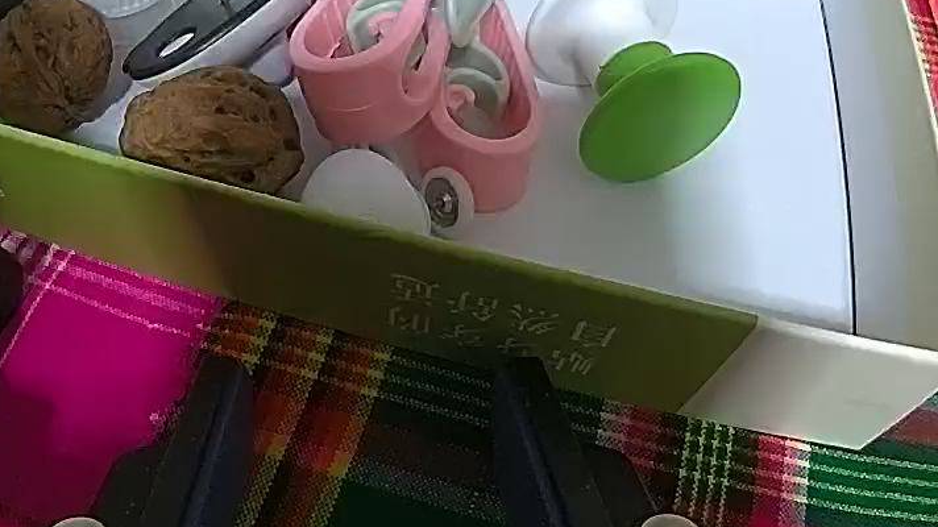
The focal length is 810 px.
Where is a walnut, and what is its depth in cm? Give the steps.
Pixel: (225, 124)
Endpoints: (132, 101), (299, 142)
Apparent size = √((299 − 132)² + (142 − 101)²) = 172 px
Actual size ≈ 2.9 cm
Distance from the camera = focal length × actual size / apparent size = 810 × 2.9 / 172 = 13.7 cm
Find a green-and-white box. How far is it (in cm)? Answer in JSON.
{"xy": [781, 285], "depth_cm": 14.0}
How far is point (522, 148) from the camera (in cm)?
13.8
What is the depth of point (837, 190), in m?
0.15
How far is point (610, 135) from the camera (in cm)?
14.4
